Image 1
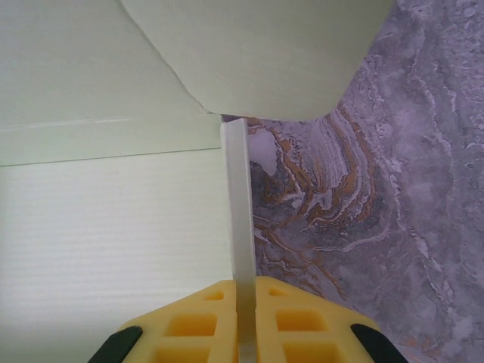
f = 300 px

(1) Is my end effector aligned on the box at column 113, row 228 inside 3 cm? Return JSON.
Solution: {"result": false}
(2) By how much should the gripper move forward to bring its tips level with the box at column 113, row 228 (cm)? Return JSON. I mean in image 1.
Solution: {"result_cm": 4.5}
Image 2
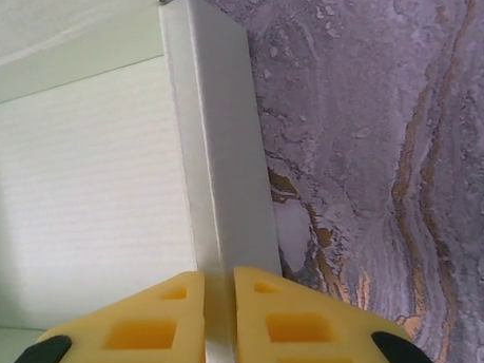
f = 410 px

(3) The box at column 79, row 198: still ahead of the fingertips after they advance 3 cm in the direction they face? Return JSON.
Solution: {"result": true}
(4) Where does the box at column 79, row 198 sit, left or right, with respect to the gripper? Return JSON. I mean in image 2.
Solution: {"result": "left"}
